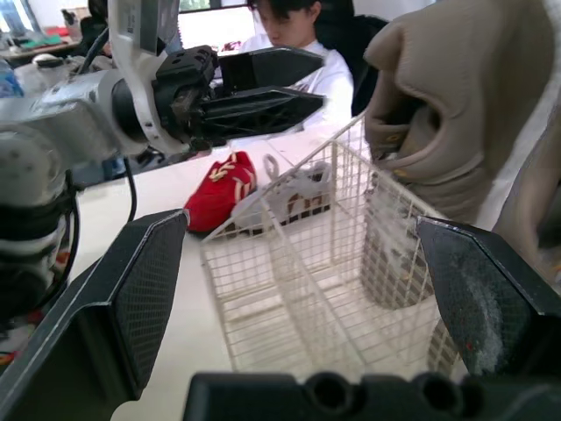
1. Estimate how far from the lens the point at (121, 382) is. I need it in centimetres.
Close to 6.5 centimetres.
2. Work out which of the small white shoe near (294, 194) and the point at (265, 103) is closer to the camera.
Pretty sure it's the point at (265, 103).
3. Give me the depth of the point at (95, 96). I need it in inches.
About 8.4 inches.
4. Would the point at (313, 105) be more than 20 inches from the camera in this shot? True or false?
False
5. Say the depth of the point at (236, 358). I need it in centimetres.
About 33.4 centimetres.
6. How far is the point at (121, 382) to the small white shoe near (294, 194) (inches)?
It's about 16.7 inches.
